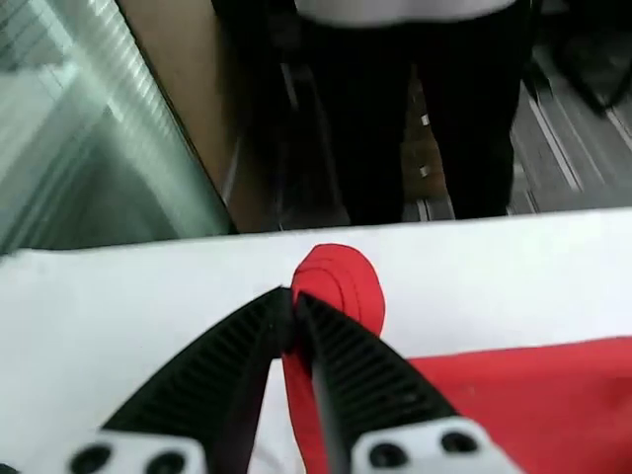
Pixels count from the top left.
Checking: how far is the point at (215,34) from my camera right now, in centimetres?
Somewhere near 147.2 centimetres.
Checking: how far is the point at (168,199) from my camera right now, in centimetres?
Somewhere near 119.3 centimetres.
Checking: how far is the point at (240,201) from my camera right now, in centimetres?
Somewhere near 160.5 centimetres.
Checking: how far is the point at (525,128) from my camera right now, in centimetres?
Somewhere near 164.6 centimetres.
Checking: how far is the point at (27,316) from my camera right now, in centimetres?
Somewhere near 52.2 centimetres.
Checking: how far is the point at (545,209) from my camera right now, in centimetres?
Somewhere near 136.7 centimetres.
